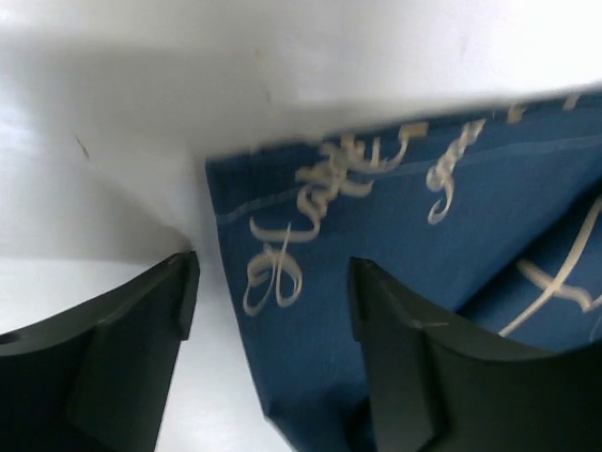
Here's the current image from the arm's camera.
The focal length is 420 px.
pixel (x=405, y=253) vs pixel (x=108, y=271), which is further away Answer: pixel (x=405, y=253)
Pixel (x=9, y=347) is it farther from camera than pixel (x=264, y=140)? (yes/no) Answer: no
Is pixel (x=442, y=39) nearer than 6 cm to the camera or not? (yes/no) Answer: no
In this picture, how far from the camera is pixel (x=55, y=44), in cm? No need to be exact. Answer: 9 cm
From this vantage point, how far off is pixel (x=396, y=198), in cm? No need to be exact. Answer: 15 cm
